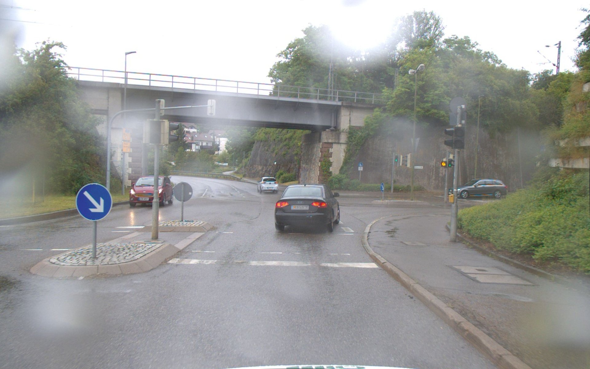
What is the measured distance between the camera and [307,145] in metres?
53.9

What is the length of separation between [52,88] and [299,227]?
26419 mm

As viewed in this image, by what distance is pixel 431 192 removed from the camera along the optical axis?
43.1 metres

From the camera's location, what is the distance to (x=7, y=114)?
105ft

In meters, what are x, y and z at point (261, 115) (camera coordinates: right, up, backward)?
(-3.71, 6.01, -47.44)

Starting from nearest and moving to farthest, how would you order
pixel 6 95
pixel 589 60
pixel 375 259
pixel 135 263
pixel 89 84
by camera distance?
pixel 135 263 → pixel 375 259 → pixel 589 60 → pixel 6 95 → pixel 89 84

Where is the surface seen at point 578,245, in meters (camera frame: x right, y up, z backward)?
(4.55, -0.99, -8.11)

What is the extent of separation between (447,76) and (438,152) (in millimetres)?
6732

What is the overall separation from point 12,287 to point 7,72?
29497 mm

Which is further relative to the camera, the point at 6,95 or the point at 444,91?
the point at 444,91

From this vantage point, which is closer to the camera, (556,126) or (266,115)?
(556,126)

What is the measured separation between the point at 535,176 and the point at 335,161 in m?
31.6

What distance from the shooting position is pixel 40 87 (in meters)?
31.4

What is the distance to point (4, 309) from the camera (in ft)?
24.7

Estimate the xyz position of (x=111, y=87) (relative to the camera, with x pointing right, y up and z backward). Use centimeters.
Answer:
(-1615, 765, -4256)

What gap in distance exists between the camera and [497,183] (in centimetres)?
3945

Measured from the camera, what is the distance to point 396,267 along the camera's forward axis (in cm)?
853

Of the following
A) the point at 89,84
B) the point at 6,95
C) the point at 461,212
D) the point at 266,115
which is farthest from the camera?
the point at 266,115

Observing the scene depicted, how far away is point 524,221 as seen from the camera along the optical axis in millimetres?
10784

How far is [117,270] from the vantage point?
804 centimetres

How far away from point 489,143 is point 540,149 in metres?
28.6

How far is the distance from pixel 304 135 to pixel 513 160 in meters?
22.1

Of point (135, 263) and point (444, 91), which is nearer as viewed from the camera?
point (135, 263)
